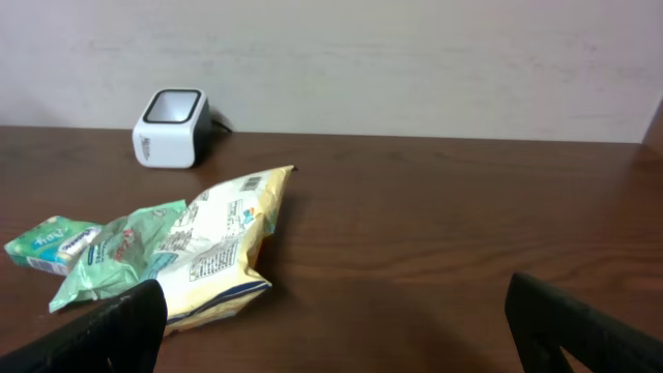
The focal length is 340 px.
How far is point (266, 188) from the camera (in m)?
0.336
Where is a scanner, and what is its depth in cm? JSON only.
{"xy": [170, 126], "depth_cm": 47.4}
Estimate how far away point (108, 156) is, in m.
0.527
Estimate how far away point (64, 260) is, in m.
0.296
